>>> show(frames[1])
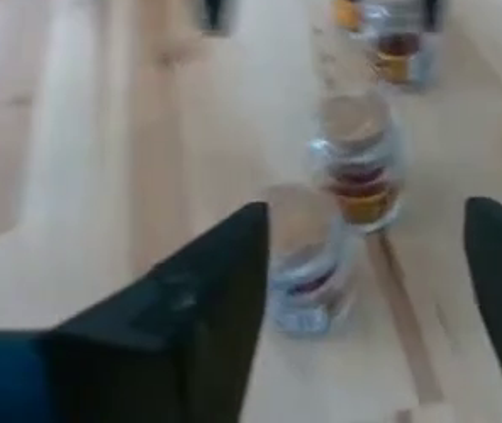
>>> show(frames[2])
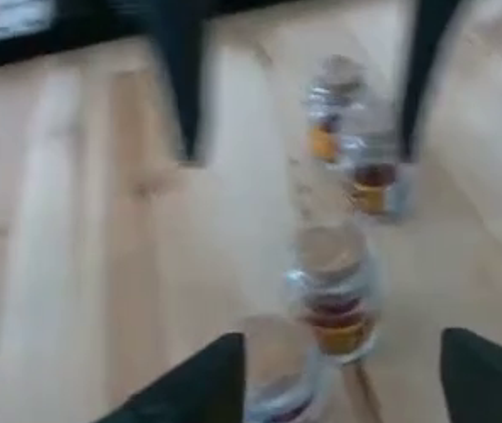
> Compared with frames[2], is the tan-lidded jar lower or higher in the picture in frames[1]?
higher
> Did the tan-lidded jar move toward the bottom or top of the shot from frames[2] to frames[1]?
top
